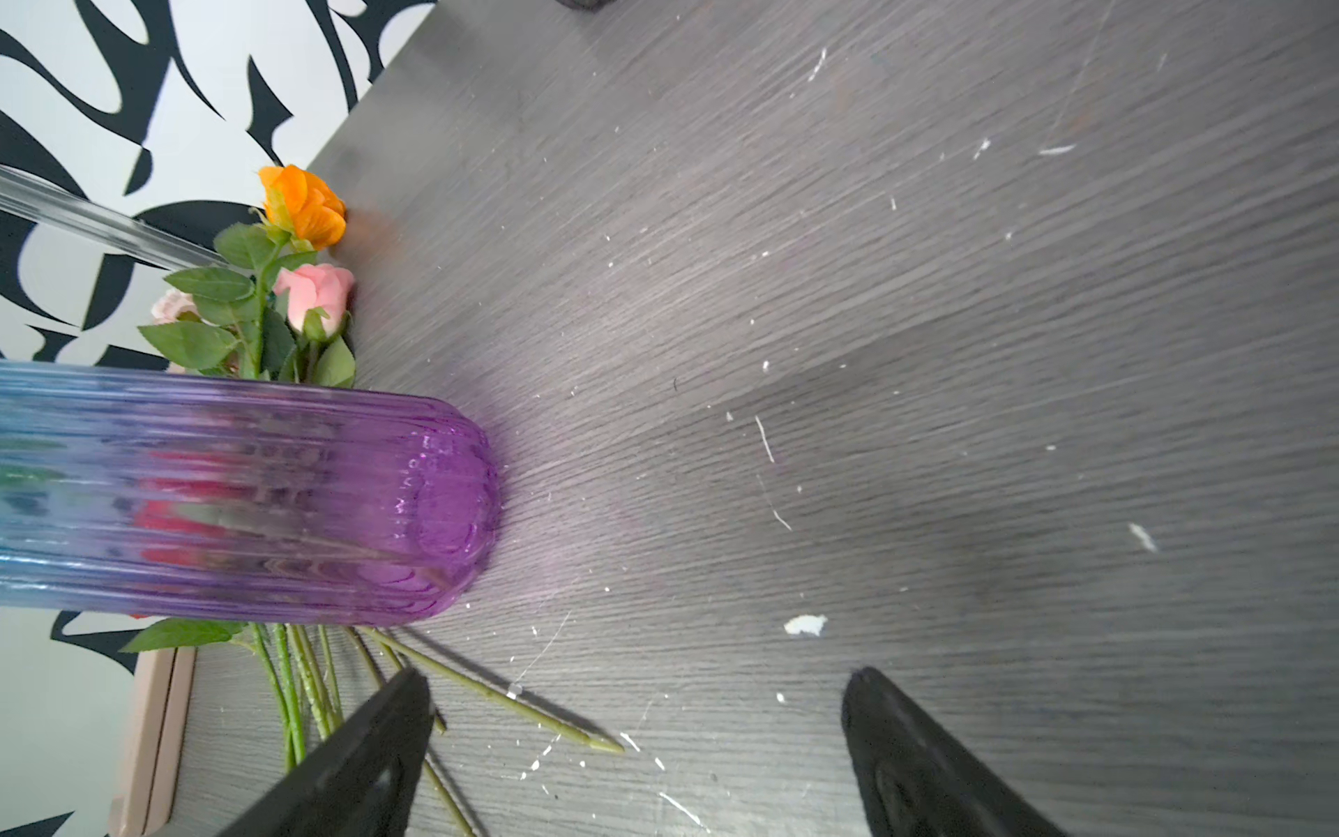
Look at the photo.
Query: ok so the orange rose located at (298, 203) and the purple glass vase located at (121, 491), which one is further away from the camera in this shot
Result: orange rose
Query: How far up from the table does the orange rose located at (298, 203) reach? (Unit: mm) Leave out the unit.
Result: 59
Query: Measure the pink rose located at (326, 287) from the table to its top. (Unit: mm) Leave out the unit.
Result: 46
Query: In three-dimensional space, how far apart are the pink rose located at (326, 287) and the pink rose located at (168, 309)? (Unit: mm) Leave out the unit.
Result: 130
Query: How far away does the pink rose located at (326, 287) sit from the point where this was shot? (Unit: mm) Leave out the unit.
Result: 369
